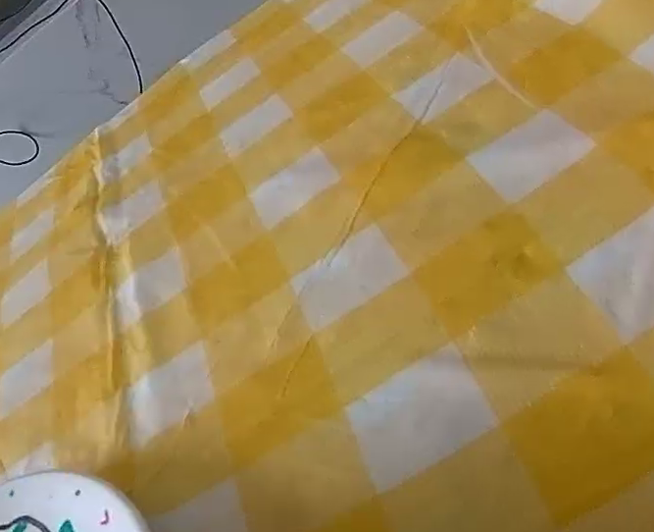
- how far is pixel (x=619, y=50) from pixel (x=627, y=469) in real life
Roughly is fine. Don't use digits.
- fourteen centimetres
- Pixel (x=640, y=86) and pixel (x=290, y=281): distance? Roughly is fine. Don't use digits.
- twelve centimetres
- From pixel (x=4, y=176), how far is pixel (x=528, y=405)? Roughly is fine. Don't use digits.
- one hundred thirty-seven centimetres
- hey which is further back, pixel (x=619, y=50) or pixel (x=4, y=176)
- pixel (x=4, y=176)
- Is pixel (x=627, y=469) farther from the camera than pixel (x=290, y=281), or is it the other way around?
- pixel (x=290, y=281)
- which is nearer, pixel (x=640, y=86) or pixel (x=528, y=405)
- pixel (x=528, y=405)
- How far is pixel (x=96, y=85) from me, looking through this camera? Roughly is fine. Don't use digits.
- one hundred thirty-one centimetres
